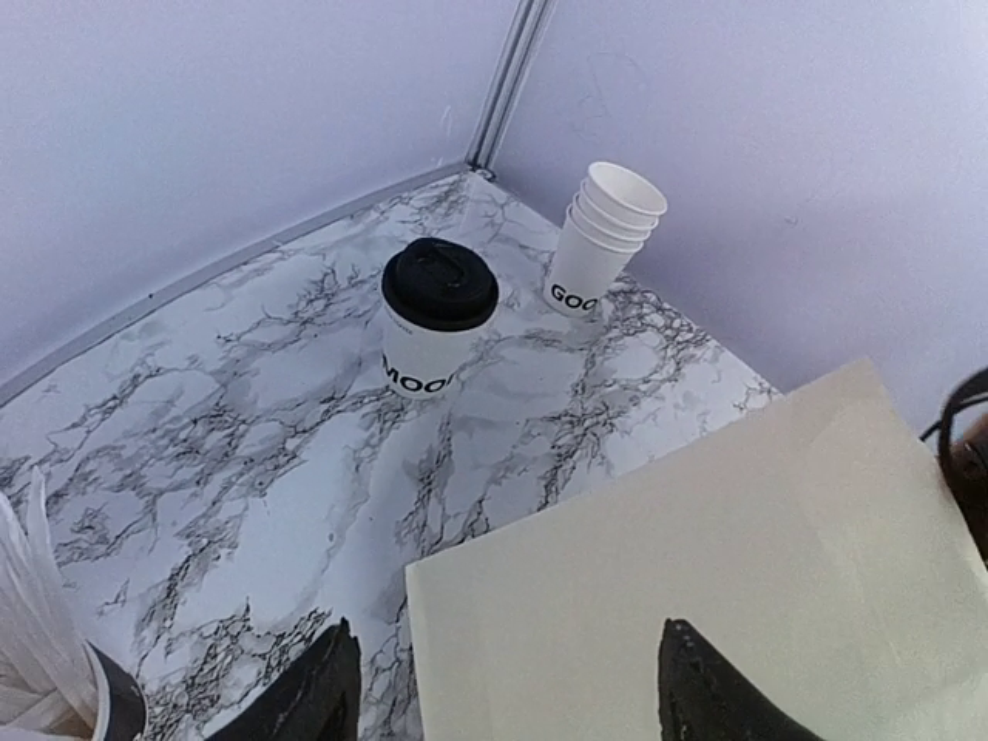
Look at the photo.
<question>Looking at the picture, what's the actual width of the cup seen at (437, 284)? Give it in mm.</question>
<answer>79</answer>
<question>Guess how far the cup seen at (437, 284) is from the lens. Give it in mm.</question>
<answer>370</answer>
